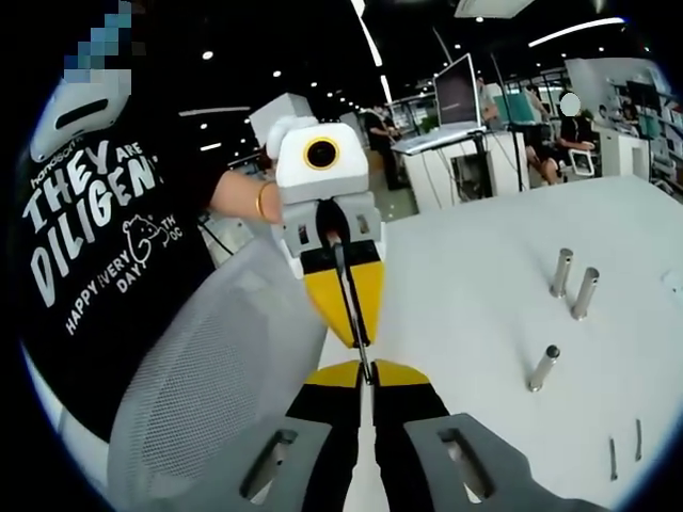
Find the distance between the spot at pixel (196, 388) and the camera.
Looking through the camera, the spot at pixel (196, 388) is about 6.8 inches away.
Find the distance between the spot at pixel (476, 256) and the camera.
Looking through the camera, the spot at pixel (476, 256) is about 13.5 inches away.
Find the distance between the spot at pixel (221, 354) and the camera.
Looking through the camera, the spot at pixel (221, 354) is about 8.7 inches away.
